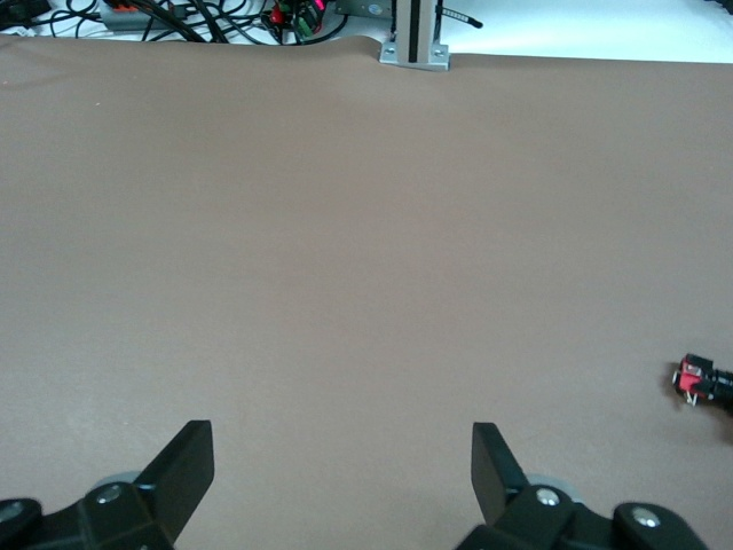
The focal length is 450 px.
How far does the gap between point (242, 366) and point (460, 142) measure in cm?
30.3

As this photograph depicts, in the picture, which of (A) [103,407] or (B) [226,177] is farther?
(B) [226,177]

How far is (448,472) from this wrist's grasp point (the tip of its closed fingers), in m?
0.157

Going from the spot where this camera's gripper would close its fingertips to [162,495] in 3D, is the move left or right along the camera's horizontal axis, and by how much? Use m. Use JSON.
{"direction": "left", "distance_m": 0.045}

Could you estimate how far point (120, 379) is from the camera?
334 millimetres

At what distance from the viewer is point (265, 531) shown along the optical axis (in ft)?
0.912

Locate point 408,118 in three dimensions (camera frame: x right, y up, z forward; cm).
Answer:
(4.1, 17.3, 47.4)

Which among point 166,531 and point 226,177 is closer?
point 166,531

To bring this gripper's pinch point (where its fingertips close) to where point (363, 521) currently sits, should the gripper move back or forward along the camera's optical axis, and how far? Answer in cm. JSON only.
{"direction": "forward", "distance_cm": 11.5}

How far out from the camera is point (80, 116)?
49.7 cm

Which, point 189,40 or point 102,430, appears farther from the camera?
point 189,40

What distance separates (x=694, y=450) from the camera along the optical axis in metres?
0.294

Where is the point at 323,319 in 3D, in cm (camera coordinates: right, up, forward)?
(-3.7, -3.1, 35.4)

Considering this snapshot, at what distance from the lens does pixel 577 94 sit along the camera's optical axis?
0.485 m

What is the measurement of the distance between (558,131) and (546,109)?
34 mm

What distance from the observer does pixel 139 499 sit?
108 millimetres

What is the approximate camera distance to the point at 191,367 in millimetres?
337

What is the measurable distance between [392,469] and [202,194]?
0.999 ft

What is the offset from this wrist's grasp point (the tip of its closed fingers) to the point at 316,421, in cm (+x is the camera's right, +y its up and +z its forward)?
(-2.7, -3.7, 14.9)

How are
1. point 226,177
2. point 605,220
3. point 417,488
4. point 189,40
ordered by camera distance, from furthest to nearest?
point 189,40, point 226,177, point 605,220, point 417,488

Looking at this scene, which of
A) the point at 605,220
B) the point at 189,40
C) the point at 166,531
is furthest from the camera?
the point at 189,40

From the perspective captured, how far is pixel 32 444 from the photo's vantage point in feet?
1.021

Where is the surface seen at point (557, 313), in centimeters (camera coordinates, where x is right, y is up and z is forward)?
(14.8, -2.6, 35.0)

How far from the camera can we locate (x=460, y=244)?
38.7 centimetres

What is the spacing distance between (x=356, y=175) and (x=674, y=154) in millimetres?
314

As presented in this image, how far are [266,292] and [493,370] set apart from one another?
0.190 metres

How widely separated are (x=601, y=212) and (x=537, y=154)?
0.087m
